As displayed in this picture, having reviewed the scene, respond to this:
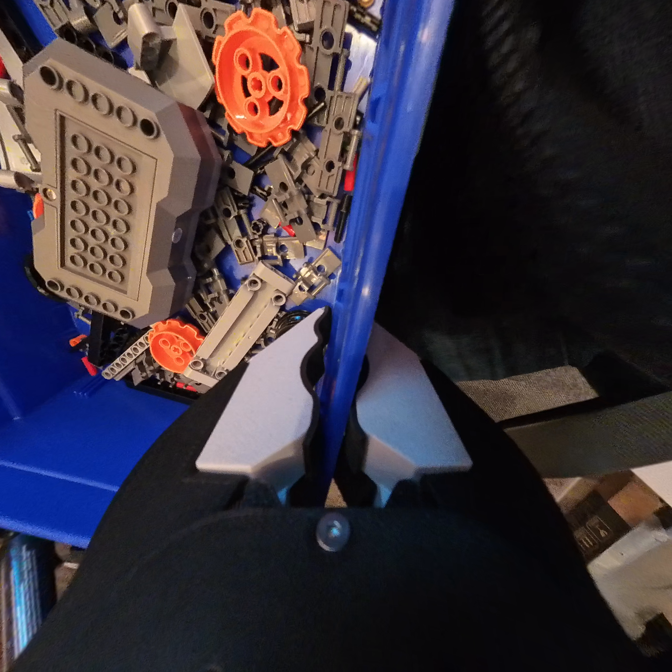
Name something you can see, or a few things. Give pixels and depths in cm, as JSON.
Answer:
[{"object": "big studded block", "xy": [109, 182], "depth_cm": 10.9}, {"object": "orange wheel", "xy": [260, 78], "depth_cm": 10.8}]

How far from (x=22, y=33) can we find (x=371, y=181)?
0.595 ft

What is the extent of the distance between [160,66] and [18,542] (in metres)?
0.352

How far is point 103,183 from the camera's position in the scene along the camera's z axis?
0.110 metres

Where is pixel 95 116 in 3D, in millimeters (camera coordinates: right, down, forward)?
(-85, -78, 100)

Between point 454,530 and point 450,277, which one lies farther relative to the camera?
point 450,277

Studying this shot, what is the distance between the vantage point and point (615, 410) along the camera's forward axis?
0.226m

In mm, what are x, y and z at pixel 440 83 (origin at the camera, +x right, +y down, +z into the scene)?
(47, -113, 126)

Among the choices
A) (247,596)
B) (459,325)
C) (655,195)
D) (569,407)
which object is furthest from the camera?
(569,407)

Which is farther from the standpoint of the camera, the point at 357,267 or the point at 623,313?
the point at 623,313

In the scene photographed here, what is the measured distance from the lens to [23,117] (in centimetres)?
13.6

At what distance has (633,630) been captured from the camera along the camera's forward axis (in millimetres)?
1537

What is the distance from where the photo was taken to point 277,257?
15.4 cm

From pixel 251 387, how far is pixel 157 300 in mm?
86

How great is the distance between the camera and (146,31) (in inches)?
4.06

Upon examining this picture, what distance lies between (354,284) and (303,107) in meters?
0.086

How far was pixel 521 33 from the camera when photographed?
10.0 cm

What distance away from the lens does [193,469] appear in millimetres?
63
